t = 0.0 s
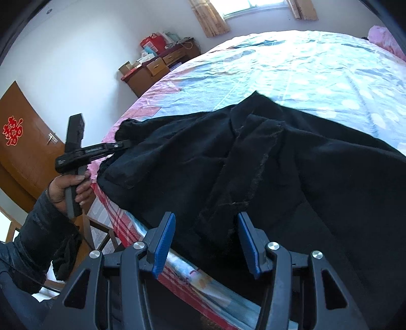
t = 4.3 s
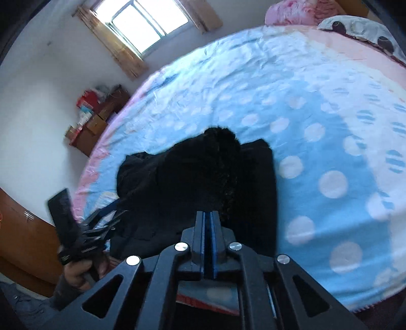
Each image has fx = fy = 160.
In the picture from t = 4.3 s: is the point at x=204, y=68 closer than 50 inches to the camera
Yes.
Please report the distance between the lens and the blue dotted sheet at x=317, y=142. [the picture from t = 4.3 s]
5.9 inches.
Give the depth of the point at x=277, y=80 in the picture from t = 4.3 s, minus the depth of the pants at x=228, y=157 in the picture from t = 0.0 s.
4.8 inches.
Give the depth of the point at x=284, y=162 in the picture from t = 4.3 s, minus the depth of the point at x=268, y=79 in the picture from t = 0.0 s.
-3.8 inches.
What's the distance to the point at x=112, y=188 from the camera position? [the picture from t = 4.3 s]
15.7 inches.
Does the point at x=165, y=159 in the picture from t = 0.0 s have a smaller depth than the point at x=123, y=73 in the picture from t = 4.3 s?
Yes.
